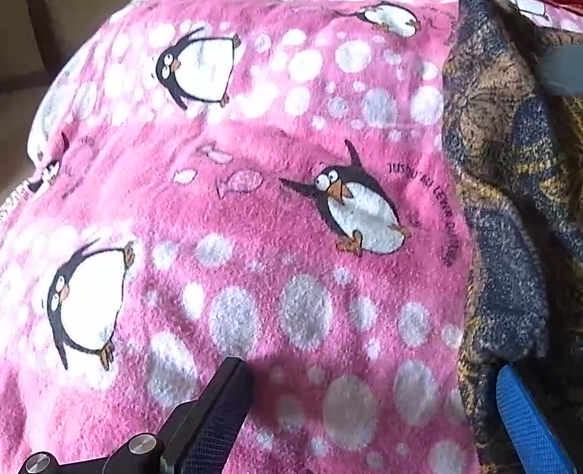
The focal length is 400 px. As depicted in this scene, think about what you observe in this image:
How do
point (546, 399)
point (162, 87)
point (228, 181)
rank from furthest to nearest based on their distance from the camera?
point (162, 87) > point (228, 181) > point (546, 399)

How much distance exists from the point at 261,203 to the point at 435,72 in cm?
11.7

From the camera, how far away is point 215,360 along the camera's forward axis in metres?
0.12

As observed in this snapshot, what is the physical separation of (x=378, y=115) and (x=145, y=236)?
11.6 cm

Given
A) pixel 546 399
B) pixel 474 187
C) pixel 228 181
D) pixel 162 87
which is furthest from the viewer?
pixel 162 87

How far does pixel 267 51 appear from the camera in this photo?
0.20m

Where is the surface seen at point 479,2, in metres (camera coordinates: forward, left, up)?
(0.139, -0.076, 0.107)

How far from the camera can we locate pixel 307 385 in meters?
0.12

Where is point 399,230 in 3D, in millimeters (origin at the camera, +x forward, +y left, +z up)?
(152, -42, 3)

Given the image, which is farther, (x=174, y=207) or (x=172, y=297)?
(x=174, y=207)

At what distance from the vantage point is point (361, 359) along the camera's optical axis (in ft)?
0.41

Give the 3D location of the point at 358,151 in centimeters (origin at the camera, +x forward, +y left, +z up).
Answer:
(17.2, -2.9, 3.8)

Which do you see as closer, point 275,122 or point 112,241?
point 112,241

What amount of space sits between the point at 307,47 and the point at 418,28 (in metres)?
0.07

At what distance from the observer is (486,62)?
13.5 cm

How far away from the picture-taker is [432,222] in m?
0.16

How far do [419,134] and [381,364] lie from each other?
11.0 cm

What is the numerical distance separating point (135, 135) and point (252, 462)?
0.17 metres

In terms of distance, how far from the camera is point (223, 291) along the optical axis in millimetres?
131

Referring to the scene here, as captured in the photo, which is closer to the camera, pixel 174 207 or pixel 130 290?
pixel 130 290

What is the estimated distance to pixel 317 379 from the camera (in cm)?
12.1

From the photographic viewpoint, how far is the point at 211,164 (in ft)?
0.55

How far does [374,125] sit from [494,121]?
58mm
